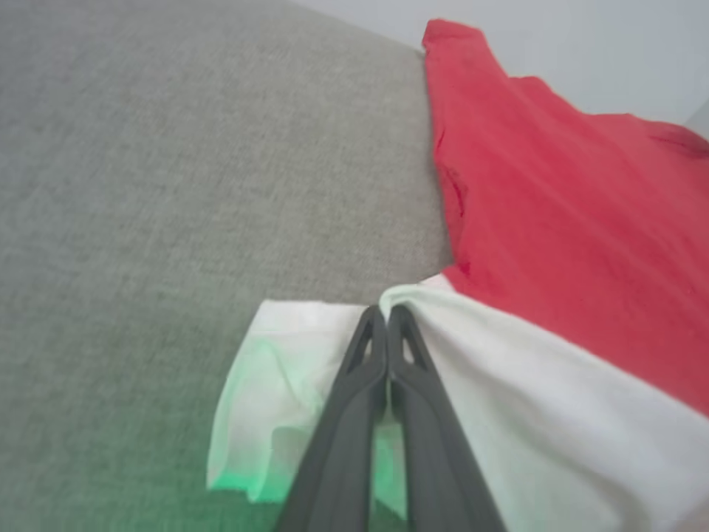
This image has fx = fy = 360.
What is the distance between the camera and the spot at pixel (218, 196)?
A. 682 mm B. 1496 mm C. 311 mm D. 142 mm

D

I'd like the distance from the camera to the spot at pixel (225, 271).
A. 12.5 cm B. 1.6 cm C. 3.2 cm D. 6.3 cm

A

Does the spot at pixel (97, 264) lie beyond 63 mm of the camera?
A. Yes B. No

A

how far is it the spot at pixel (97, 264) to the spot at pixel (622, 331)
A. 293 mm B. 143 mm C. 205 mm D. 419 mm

C

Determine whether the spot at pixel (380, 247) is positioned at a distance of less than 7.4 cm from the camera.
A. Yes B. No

B

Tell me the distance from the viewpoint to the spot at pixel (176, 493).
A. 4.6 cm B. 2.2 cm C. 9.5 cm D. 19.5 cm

C

